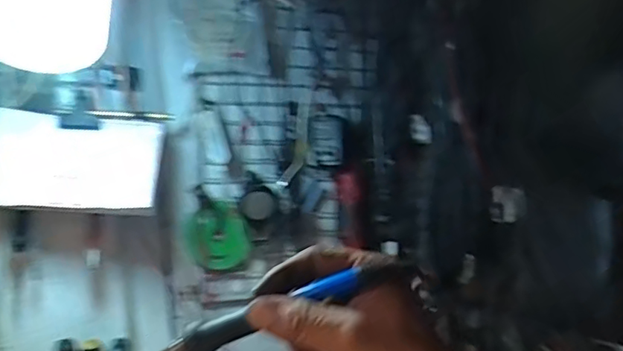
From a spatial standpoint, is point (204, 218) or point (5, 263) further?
point (204, 218)

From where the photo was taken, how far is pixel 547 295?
37.94 inches

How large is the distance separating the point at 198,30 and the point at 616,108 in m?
0.646

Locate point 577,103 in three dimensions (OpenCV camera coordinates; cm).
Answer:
(37.3, -10.1, 80.8)

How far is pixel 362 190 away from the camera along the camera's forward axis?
0.870 m

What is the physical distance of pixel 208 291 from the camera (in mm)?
865

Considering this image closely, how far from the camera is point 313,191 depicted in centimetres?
93.2

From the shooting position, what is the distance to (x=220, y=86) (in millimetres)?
843

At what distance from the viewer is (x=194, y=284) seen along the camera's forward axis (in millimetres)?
857

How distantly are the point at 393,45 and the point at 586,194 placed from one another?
16.02 inches

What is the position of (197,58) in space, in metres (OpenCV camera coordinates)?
(-0.160, -0.164, 0.814)

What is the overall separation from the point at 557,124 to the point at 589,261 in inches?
12.37

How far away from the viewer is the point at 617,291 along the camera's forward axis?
3.330 feet

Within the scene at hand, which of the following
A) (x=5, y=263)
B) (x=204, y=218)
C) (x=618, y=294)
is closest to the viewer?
(x=5, y=263)

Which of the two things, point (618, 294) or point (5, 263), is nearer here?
point (5, 263)

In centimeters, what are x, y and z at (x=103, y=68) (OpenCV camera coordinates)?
(-28.5, -14.6, 79.5)

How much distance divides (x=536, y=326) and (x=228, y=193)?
0.517 metres

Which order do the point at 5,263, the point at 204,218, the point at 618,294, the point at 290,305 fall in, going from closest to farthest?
the point at 290,305 < the point at 5,263 < the point at 204,218 < the point at 618,294

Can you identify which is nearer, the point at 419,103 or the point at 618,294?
the point at 419,103

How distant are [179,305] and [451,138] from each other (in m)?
0.458

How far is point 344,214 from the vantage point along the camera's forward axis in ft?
3.001

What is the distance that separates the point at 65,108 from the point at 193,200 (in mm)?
217

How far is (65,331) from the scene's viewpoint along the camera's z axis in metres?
0.803
